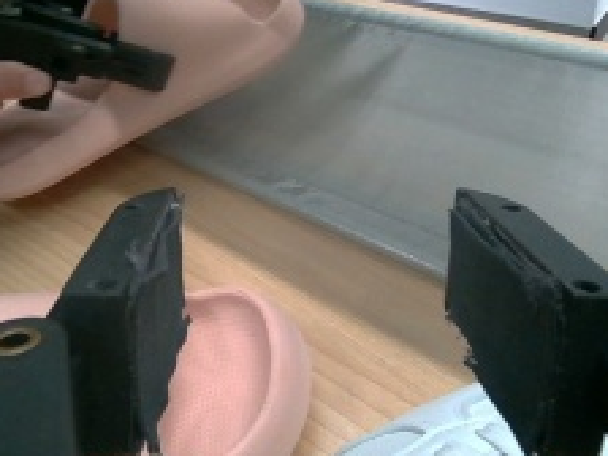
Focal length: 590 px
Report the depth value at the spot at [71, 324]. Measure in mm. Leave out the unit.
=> 69
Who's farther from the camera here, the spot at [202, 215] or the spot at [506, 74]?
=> spot at [506, 74]
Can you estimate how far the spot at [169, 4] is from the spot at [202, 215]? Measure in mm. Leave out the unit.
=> 134
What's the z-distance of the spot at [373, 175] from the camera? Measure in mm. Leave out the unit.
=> 379
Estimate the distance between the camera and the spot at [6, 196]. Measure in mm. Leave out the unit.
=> 355
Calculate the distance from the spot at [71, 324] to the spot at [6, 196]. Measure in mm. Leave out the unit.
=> 328
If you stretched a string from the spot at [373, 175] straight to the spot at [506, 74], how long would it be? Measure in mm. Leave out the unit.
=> 154
